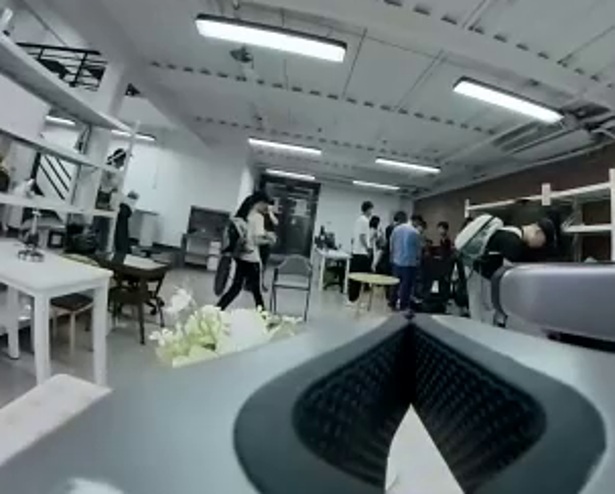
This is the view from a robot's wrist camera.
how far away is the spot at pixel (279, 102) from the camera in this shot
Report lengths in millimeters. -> Roughly 4179 millimeters
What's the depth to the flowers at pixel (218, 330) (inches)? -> Roughly 12.9 inches
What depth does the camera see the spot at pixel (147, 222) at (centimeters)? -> Roughly 613.7 centimeters
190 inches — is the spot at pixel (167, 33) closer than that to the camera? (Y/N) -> Y
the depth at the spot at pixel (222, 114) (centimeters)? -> Roughly 514.6 centimeters
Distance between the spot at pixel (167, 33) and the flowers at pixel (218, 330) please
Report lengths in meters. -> Roughly 3.754 meters
